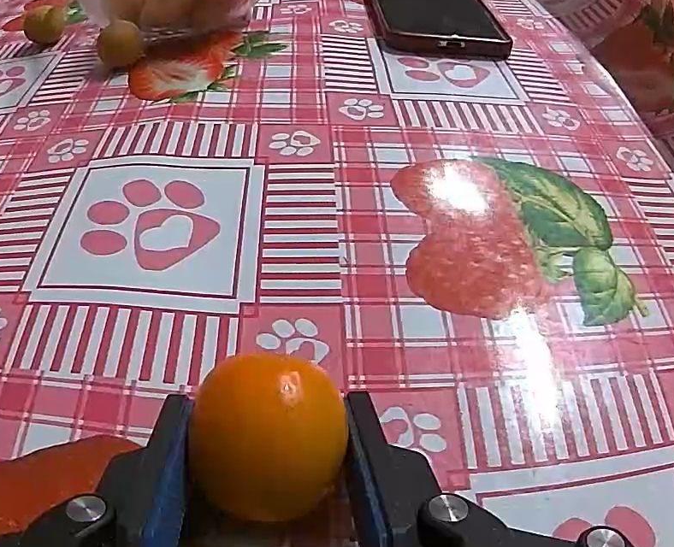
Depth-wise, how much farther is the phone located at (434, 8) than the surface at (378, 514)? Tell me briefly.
By about 21.3 cm.

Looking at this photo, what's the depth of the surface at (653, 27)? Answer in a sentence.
Its depth is about 25.3 cm.

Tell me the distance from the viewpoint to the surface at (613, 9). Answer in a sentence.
The camera is 28.7 cm from the surface at (613, 9).

